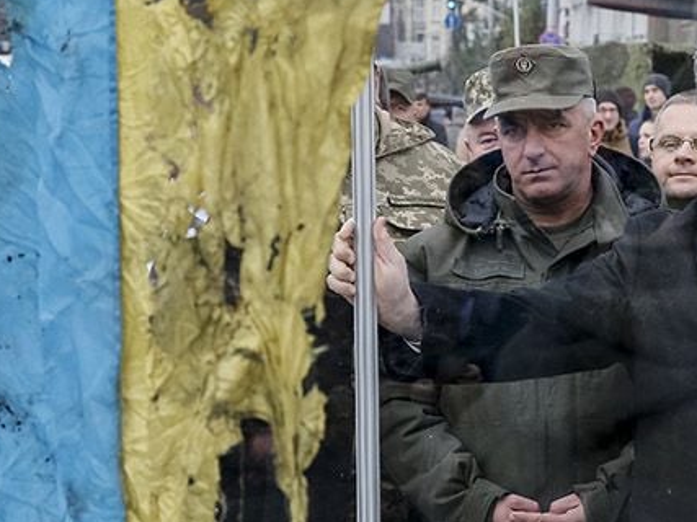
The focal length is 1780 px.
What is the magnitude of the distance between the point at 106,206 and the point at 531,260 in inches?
41.9

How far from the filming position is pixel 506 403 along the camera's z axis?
3.00 meters

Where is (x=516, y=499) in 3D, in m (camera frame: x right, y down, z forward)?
(0.28, 0.40, 3.00)

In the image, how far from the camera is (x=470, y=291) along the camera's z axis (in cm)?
295

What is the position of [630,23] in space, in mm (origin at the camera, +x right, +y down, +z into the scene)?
(549, -462, 3435)

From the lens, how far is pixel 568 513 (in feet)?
9.78

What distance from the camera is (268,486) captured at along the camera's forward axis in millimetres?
2126

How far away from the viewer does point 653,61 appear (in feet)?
11.8

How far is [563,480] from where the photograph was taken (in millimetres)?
2992

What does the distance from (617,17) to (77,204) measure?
1.47 m

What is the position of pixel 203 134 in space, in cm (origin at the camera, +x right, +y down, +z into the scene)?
(-17, -15, 209)

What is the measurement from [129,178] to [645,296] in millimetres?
1047

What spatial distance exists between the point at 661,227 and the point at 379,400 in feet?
2.11

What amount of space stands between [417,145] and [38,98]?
1.07 meters

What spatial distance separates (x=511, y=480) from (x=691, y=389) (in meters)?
0.37

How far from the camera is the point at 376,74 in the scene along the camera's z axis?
2.57m

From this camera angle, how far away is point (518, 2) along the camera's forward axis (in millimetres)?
3103

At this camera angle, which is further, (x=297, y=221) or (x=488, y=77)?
(x=488, y=77)

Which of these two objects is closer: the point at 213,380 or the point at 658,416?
the point at 213,380

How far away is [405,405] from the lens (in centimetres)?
286

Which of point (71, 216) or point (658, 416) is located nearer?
point (71, 216)
